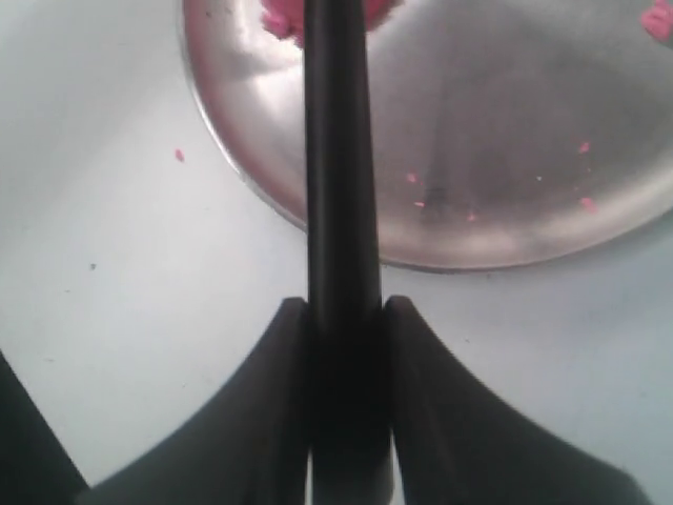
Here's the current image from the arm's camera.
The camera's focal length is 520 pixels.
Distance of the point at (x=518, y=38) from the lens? 22.4 centimeters.
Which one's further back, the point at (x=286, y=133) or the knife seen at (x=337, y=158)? The point at (x=286, y=133).
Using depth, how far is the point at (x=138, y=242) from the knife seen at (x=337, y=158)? 19.8 centimeters.
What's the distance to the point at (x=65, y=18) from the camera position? 30.7 centimeters.
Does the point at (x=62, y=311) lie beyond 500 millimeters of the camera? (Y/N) N.
